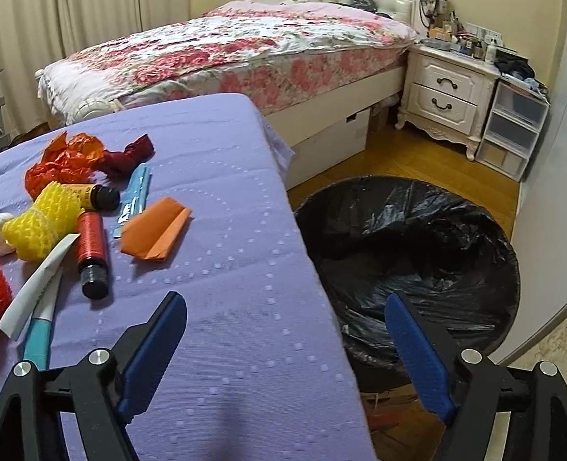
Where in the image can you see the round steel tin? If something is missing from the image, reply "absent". absent
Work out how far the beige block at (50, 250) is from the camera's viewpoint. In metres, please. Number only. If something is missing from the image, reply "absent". absent
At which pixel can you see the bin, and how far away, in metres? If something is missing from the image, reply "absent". (431, 220), 0.350 m
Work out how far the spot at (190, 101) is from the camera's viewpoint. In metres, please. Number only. 0.411
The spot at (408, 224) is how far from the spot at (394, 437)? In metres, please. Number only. 0.591
